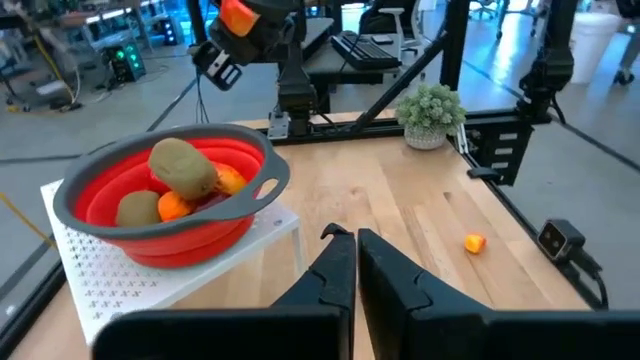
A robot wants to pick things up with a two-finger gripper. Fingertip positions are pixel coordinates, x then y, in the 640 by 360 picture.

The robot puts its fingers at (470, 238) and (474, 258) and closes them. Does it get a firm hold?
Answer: Yes

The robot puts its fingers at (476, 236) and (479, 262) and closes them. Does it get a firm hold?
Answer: Yes

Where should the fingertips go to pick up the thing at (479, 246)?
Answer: [[457, 243], [492, 249]]

